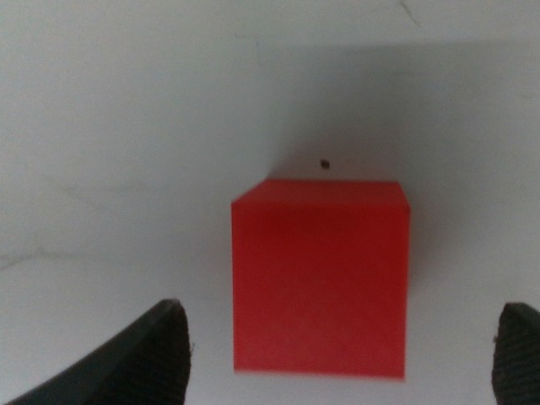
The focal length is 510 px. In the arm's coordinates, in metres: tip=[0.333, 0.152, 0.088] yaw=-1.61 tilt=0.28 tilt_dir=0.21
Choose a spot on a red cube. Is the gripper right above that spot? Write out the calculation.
Red cube: pixel (320, 231)
Spot straight below the gripper: (340, 311)
Error right in the image ≈ -0.006 m
Error up in the image ≈ 0.023 m
Image right, in the arm's axes = (cos(yaw), sin(yaw)) = (cos(-1.61), sin(-1.61)) = (-0.039, -0.999)
Image up, in the arm's axes = (-sin(yaw), cos(yaw)) = (0.999, -0.039)
Move = error right · image right + error up · image up = -0.006 · (-0.039, -0.999) + 0.023 · (0.999, -0.039) = (0.023, 0.005) m
Target = tip + move = (0.333, 0.152) + (0.023, 0.005) = (0.356, 0.157) m
Distance to move = √(0.023² + 0.005²) = 0.024 m
Lined up (within 0.02 m)? 0.024 ≥ 0.02, so no
